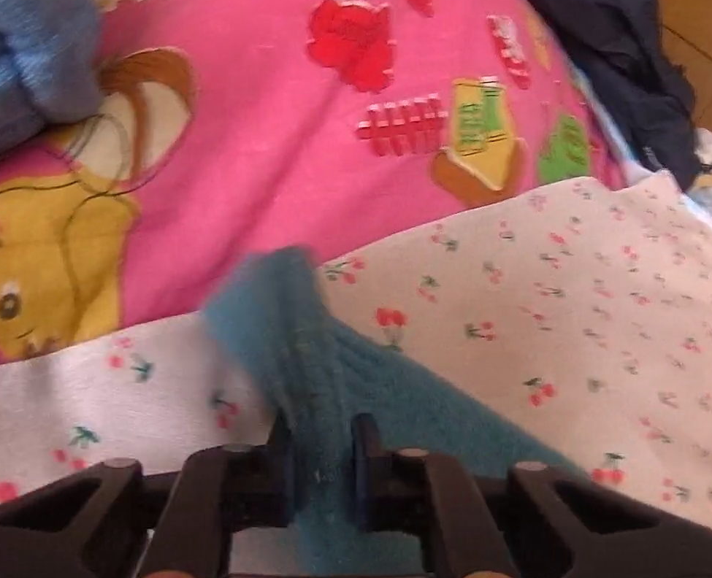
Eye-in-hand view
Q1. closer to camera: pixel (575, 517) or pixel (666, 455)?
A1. Pixel (575, 517).

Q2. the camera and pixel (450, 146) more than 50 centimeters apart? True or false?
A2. False.

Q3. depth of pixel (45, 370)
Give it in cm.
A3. 12.8 centimeters.

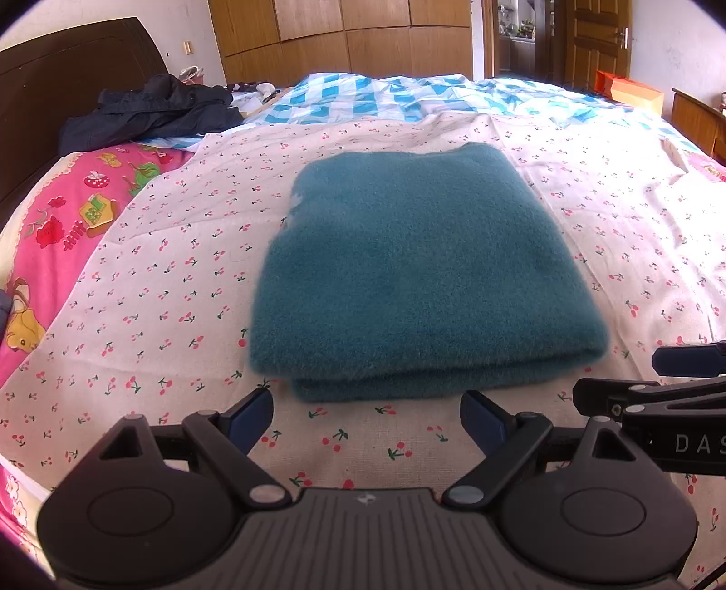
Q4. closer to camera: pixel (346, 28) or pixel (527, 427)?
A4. Pixel (527, 427).

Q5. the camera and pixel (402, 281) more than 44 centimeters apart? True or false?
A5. False.

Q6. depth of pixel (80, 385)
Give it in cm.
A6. 22.4 centimeters.

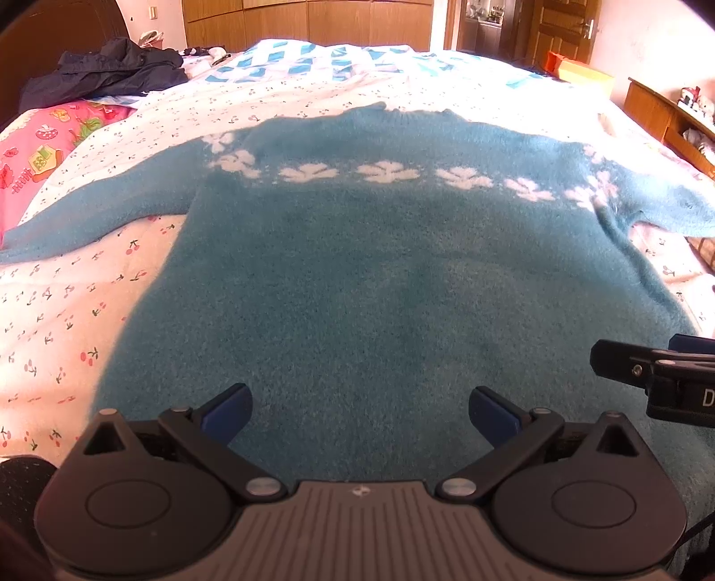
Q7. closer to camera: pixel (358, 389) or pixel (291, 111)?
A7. Pixel (358, 389).

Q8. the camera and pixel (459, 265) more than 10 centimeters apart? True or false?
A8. True.

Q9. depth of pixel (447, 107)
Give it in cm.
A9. 45.5 centimeters.

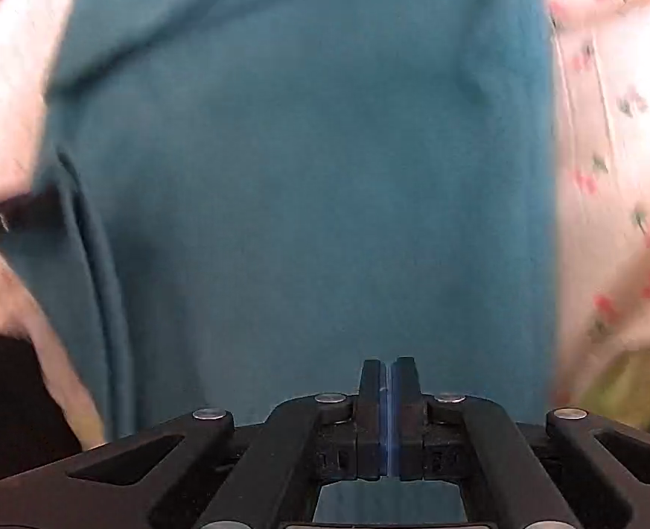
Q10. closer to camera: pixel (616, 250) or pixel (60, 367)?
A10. Pixel (616, 250).

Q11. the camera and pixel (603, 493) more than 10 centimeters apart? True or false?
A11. False.

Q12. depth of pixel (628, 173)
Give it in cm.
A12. 19.2 centimeters.

